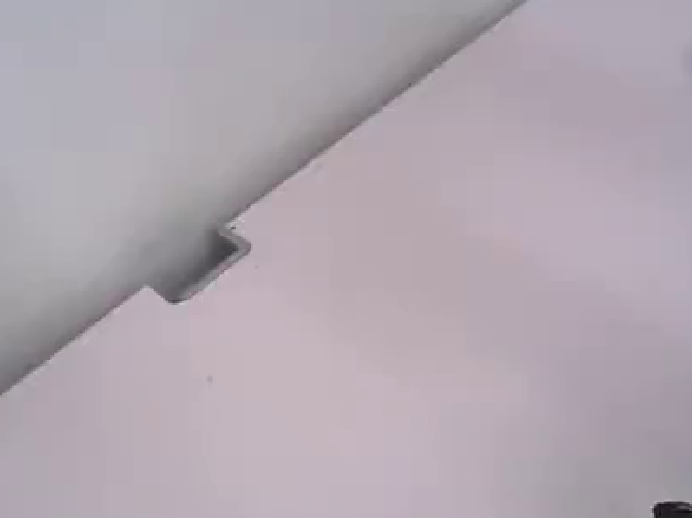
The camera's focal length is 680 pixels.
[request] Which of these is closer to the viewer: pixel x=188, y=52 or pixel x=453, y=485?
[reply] Pixel x=453, y=485, by the look of it.
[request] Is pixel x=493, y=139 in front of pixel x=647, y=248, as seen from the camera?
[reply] No
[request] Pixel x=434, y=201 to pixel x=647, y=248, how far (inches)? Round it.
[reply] About 5 inches.
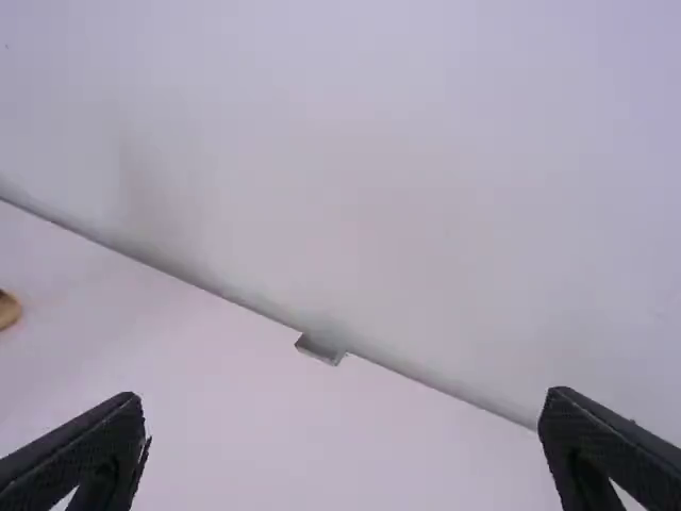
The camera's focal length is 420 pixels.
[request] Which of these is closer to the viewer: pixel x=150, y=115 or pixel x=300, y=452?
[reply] Pixel x=300, y=452, by the look of it.
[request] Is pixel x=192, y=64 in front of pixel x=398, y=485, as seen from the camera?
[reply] No
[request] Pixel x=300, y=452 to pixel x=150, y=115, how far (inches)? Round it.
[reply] About 18 inches.
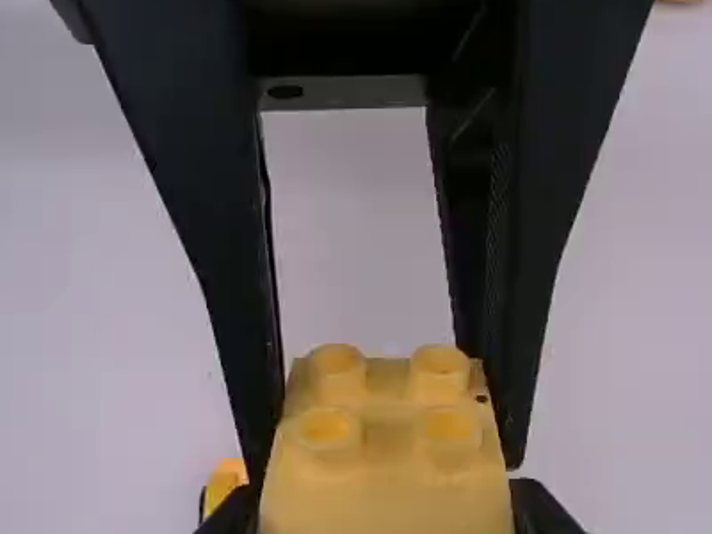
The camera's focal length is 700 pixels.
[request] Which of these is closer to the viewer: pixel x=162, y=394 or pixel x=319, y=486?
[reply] Pixel x=319, y=486, by the look of it.
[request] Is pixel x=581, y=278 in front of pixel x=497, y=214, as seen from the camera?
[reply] No
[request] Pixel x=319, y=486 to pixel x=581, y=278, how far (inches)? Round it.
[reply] About 12 inches.
